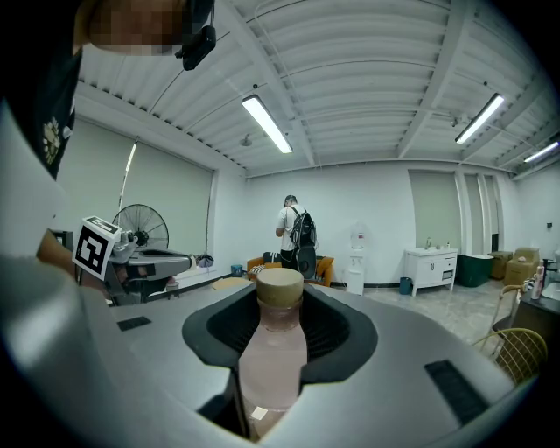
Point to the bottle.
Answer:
(273, 354)

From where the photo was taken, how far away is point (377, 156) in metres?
2.392

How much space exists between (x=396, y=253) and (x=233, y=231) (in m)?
3.922

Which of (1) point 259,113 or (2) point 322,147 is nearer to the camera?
(1) point 259,113

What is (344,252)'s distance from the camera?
2.721 m

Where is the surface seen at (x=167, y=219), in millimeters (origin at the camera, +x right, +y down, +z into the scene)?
(-2160, -20, 2110)

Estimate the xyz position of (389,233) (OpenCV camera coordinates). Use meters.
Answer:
(2.322, 0.275, 2.347)

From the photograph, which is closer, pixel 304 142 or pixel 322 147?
pixel 304 142

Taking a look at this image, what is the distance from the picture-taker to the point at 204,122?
181.1 centimetres

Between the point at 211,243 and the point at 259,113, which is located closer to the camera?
the point at 259,113

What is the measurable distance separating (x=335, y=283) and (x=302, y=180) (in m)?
2.608

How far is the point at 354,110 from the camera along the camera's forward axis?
151.1 centimetres

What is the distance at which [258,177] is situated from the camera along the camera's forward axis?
3.822m

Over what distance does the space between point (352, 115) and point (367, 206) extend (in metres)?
1.850

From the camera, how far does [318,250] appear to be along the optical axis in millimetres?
2967

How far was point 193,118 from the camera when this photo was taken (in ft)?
5.517

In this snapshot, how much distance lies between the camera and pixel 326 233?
115.06 inches

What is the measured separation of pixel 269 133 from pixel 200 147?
1.687 metres
